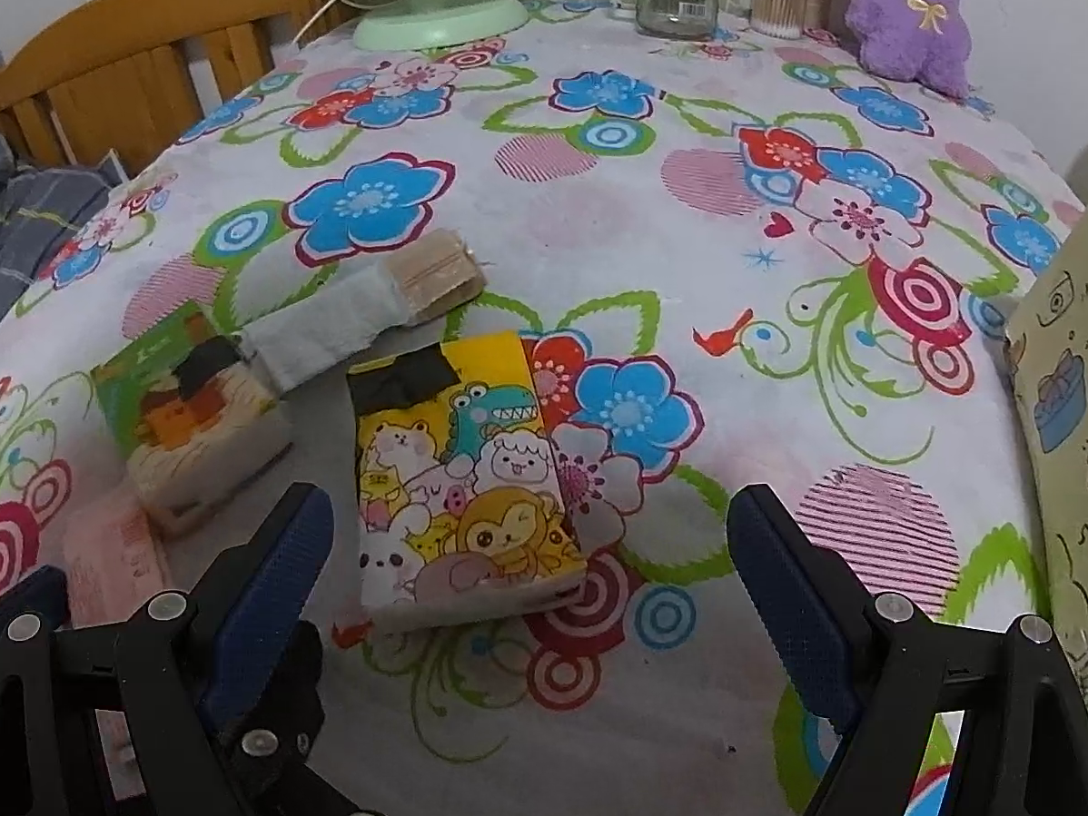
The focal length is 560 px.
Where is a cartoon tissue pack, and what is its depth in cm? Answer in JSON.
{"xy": [461, 480], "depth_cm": 12.6}
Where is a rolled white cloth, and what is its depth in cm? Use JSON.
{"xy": [361, 316], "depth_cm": 17.8}
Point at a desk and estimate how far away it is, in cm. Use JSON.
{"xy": [715, 281], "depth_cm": 20.5}
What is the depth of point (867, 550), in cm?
12.8
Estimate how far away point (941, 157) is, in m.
0.28
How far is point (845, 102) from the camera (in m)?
0.34
